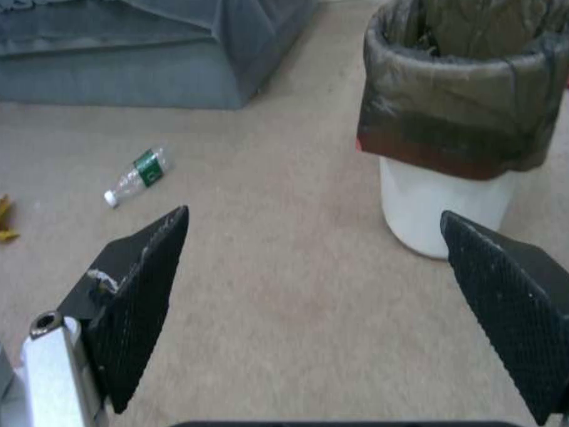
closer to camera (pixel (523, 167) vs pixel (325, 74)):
Pixel (523, 167).
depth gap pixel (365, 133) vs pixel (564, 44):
113 mm.
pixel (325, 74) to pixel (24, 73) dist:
1281 mm.
